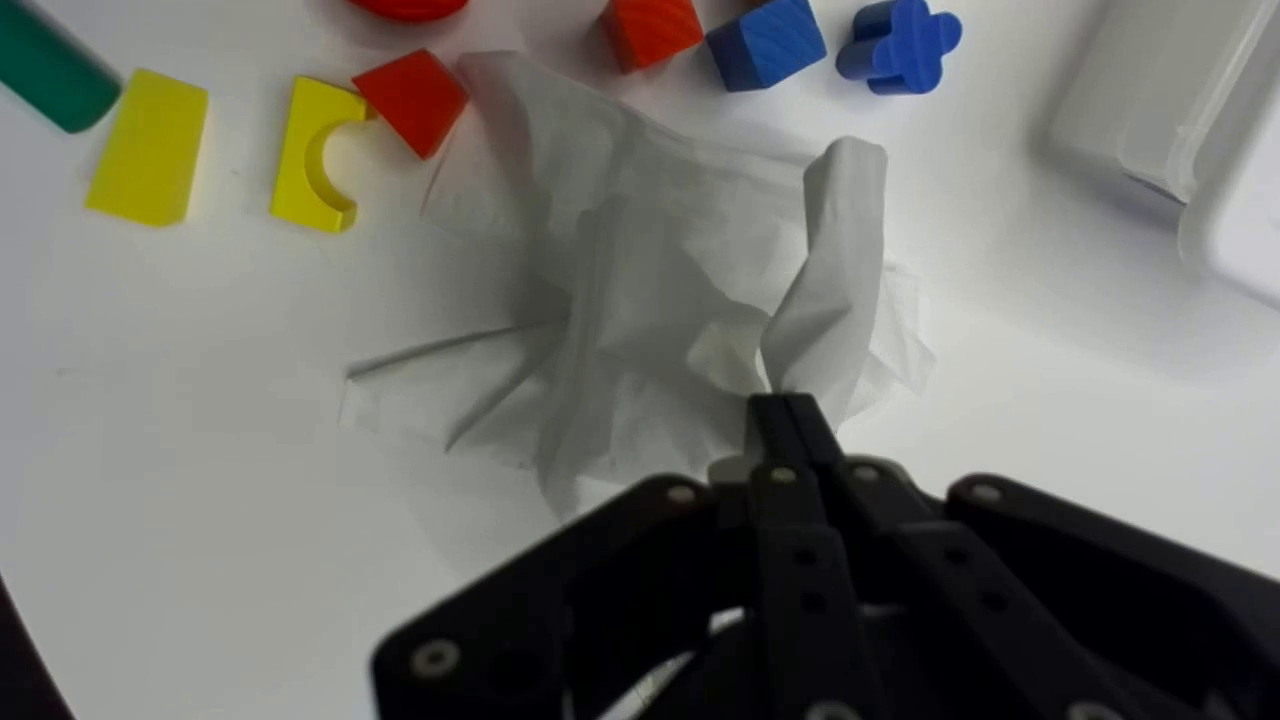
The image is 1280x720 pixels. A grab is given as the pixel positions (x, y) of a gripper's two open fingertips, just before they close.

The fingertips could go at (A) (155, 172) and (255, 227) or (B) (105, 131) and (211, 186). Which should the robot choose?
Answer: B

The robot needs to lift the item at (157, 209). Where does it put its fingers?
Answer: [[96, 139], [216, 177]]

